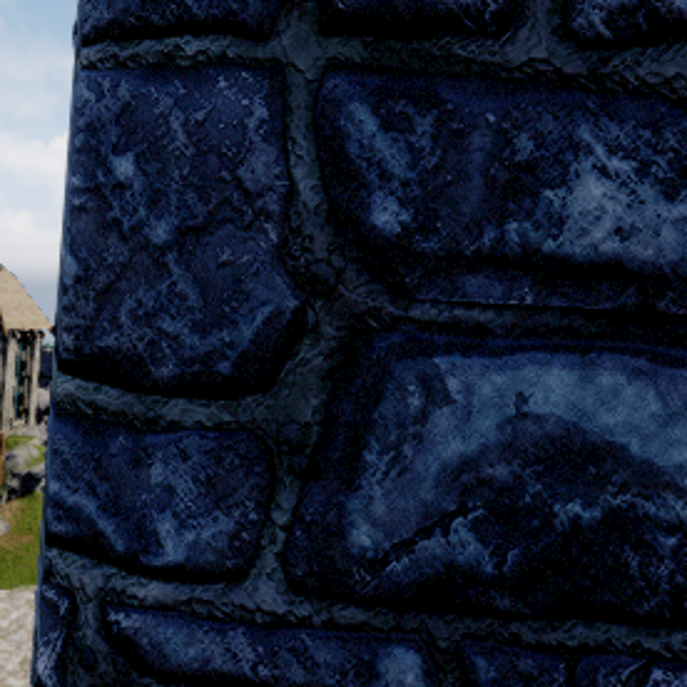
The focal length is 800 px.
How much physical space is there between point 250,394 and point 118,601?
0.56m

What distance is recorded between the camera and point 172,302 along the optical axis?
1767mm

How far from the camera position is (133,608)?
1811mm

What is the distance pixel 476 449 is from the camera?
1.79 metres

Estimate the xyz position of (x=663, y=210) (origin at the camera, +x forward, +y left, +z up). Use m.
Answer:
(1.77, -0.68, 0.29)

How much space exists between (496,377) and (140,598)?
0.92 metres

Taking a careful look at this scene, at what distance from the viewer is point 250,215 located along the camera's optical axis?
1.76 metres

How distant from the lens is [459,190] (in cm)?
176

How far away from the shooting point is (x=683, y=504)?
1.80m

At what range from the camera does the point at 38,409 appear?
153 feet

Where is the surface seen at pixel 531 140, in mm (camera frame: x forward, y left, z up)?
(1762, -405, 450)

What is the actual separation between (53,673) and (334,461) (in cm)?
84

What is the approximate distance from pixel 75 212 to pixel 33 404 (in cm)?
4697

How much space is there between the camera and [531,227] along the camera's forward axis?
5.81 ft

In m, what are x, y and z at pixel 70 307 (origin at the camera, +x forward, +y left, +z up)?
(1.87, 0.66, 0.09)

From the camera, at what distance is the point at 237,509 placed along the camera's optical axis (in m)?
1.79

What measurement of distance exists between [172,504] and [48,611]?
439mm

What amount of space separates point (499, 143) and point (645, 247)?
0.38 metres
